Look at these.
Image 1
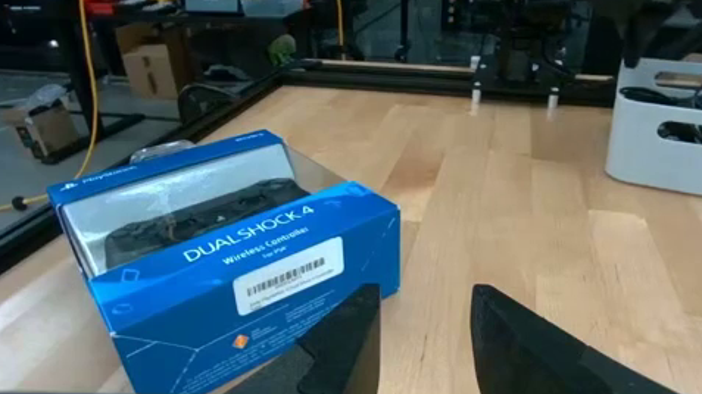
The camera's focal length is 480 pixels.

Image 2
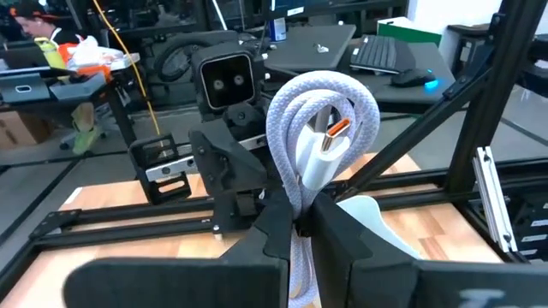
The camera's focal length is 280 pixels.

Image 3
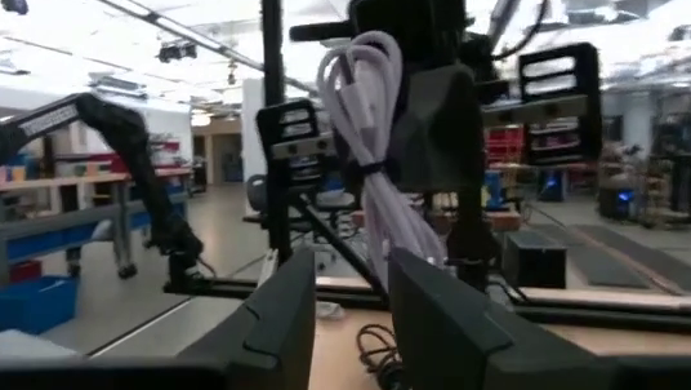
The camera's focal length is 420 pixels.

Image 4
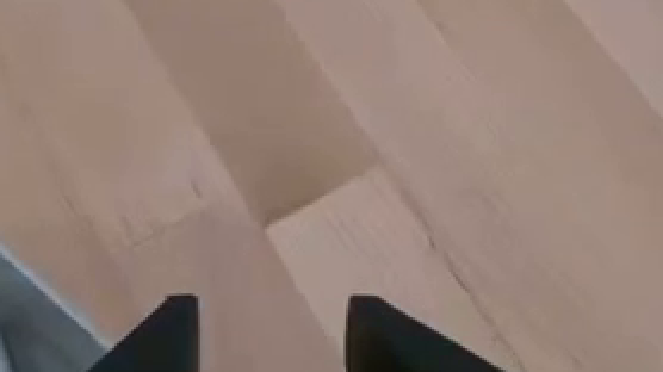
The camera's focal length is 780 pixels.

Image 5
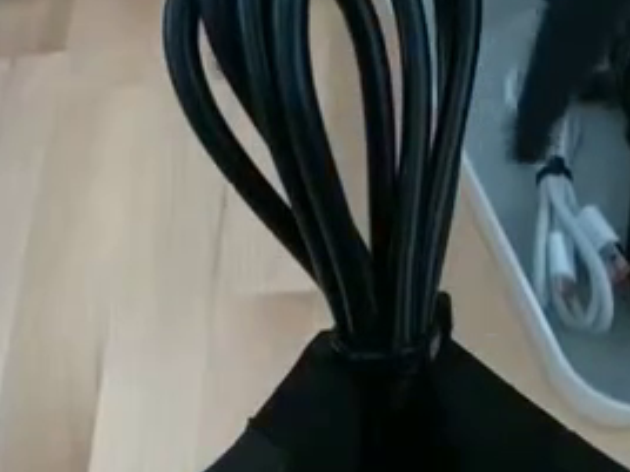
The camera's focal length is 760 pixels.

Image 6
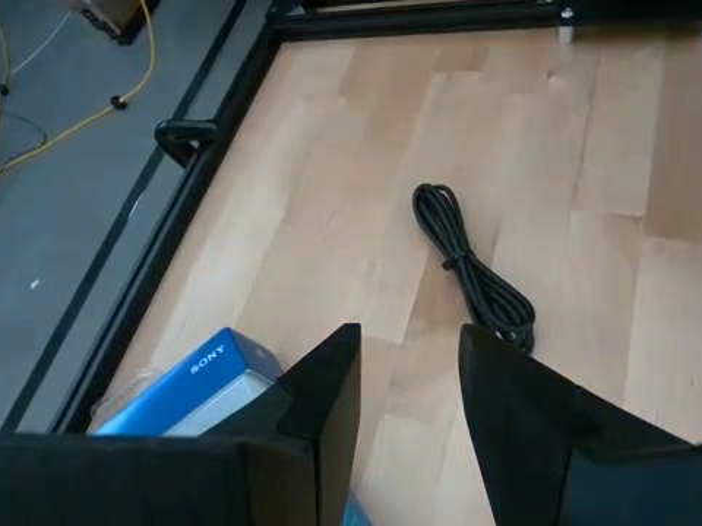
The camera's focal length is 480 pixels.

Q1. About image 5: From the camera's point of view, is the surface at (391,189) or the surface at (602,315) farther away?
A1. the surface at (602,315)

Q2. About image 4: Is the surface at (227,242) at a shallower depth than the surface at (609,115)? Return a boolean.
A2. true

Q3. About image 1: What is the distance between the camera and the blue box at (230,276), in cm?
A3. 24.4 centimeters

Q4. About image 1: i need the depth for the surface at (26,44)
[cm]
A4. 425.4 centimeters

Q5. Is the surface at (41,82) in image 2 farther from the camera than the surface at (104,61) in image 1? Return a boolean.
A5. false

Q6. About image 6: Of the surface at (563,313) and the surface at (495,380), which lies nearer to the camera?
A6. the surface at (495,380)

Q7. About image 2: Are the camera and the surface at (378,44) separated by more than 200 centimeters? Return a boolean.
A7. false

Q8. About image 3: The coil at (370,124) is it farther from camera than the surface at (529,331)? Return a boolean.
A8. true

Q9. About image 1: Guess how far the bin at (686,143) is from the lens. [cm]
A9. 41.6 centimeters

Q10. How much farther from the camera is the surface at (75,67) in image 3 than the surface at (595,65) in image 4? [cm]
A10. 473.2 centimeters

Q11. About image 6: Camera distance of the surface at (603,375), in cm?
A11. 28.1 centimeters

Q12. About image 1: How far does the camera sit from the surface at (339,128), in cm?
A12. 61.3 centimeters

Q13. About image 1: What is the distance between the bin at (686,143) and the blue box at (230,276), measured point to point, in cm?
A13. 41.4 centimeters

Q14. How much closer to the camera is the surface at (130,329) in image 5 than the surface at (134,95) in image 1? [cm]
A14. 342.6 centimeters

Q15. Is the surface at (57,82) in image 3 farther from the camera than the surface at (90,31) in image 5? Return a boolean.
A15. true

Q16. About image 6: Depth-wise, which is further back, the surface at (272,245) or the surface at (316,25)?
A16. the surface at (316,25)

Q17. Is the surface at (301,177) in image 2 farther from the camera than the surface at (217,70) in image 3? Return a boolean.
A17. false

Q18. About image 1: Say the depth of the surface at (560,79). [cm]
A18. 69.6 centimeters

